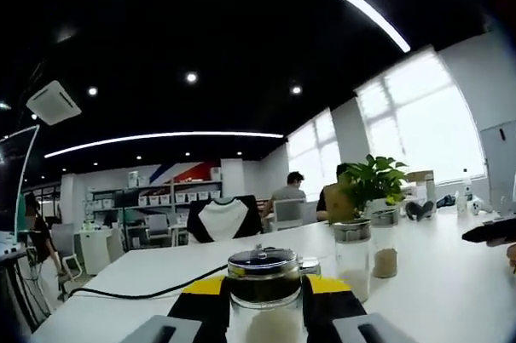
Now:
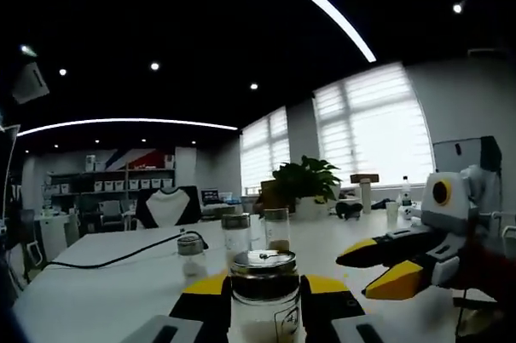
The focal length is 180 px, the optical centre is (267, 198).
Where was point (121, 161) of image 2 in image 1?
[166, 175]
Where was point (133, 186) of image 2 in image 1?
[180, 200]
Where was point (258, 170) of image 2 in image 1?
[309, 177]
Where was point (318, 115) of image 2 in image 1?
[364, 114]
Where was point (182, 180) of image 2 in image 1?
[230, 192]
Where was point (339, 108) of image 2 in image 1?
[384, 104]
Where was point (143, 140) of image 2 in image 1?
[187, 153]
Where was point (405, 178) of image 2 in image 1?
[465, 171]
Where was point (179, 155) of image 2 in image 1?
[225, 167]
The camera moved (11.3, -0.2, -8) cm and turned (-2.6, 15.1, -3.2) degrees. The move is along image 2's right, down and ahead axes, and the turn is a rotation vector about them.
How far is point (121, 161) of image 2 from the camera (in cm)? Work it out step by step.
Same point in image 1: (166, 175)
Lens distortion: too large to triangulate
Estimated depth ≈ 365.4 cm
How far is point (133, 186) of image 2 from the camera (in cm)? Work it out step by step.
Same point in image 1: (180, 200)
Lens distortion: too large to triangulate
Estimated depth ≈ 370.2 cm
